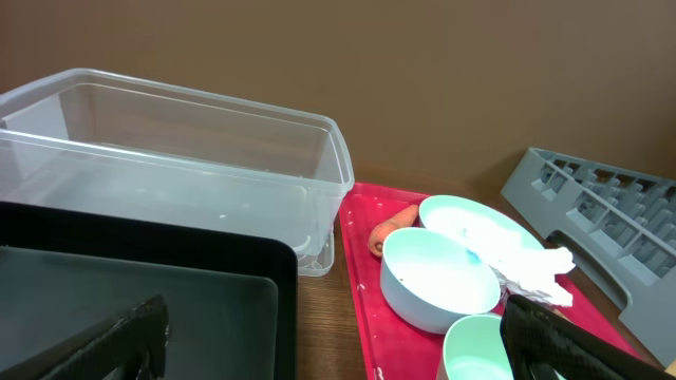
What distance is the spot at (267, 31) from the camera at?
50.3 cm.

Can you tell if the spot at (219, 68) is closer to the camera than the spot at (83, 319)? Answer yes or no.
No.

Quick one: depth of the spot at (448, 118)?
60.2 cm.

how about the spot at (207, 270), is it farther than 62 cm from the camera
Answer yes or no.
No.

